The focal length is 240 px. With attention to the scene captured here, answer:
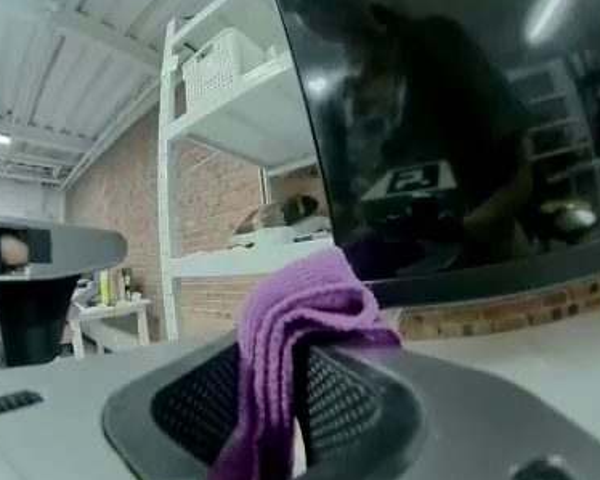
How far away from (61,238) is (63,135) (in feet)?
12.988

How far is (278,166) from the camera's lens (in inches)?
44.38

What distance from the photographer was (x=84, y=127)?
7.278 ft

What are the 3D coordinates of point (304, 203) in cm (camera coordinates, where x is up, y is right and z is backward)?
(14.0, 1.7, -91.4)

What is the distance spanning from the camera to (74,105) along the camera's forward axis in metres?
1.773

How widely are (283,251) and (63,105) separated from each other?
127.64 inches

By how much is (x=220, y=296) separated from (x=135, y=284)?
1.095m

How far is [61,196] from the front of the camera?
3075 mm

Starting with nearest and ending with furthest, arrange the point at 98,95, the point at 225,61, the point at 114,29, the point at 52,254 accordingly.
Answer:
the point at 52,254, the point at 225,61, the point at 114,29, the point at 98,95

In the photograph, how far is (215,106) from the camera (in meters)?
0.534

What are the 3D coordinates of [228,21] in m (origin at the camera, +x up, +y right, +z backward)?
(0.786, -0.236, -0.642)

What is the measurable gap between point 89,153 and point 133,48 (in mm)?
1781

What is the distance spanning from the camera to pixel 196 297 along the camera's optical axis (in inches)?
60.10

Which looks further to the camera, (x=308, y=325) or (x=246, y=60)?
(x=246, y=60)

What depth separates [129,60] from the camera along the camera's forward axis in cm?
135.9

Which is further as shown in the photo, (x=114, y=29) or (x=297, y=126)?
(x=114, y=29)

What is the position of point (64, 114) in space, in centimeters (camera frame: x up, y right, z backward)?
(145.8, -279.1, -184.6)

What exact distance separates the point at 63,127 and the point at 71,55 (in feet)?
4.673

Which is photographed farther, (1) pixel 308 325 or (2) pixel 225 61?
(2) pixel 225 61

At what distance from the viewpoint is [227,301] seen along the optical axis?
1.399 m

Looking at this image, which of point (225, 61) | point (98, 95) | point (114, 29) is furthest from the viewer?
point (98, 95)

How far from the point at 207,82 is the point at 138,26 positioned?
171.4cm

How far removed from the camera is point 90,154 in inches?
93.78
